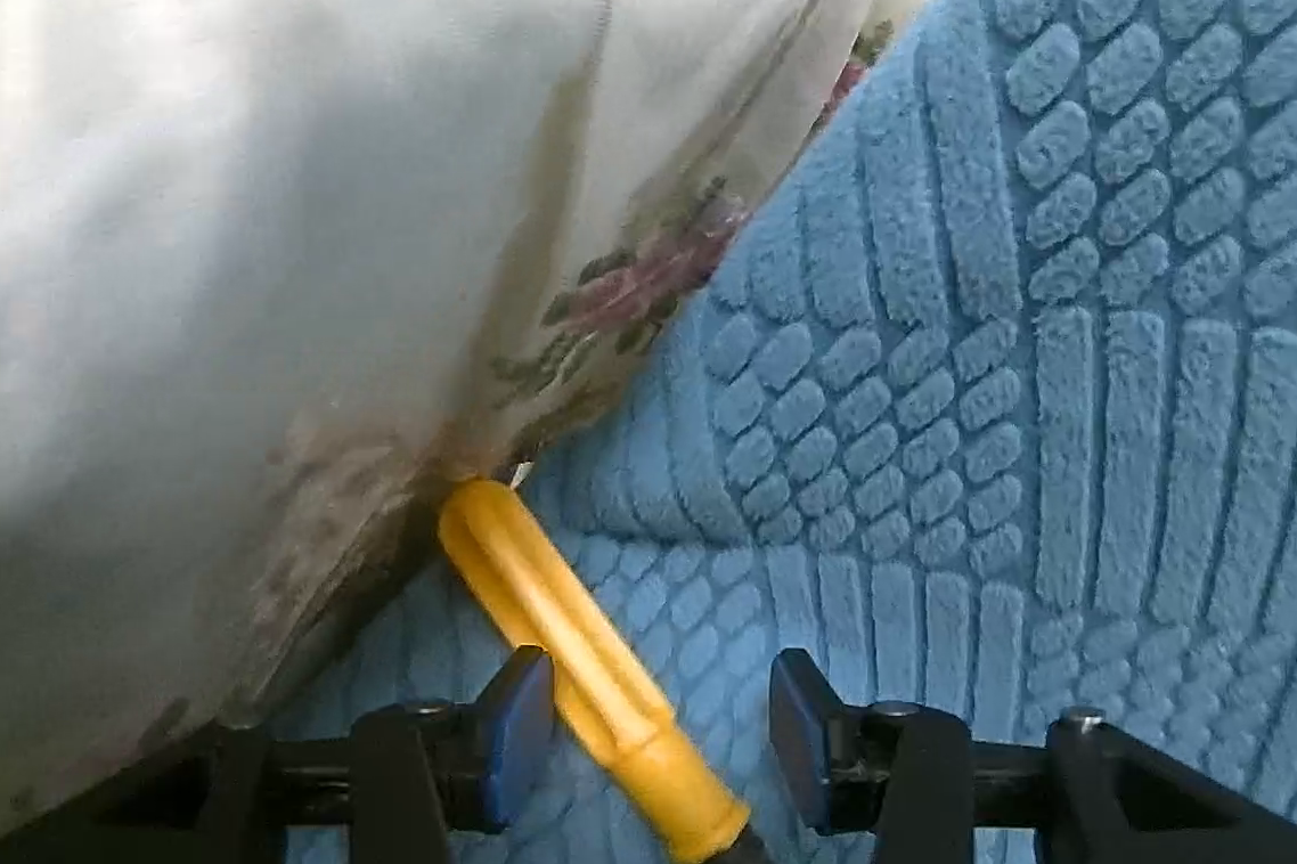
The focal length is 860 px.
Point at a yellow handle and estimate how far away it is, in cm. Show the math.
Pixel: (582, 655)
Edges: (452, 489), (720, 855)
Apparent span = √((720 - 452)² + (855 - 489)²) = 454 px
True span ≈ 8.6 cm
Depth = focal length · true span / apparent span = 860 · 8.6 / 454 = 16.3 cm
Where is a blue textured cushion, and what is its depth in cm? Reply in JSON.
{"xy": [1181, 393], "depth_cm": 11.2}
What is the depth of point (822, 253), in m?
0.125
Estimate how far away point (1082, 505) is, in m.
0.131
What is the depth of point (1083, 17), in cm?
8.8
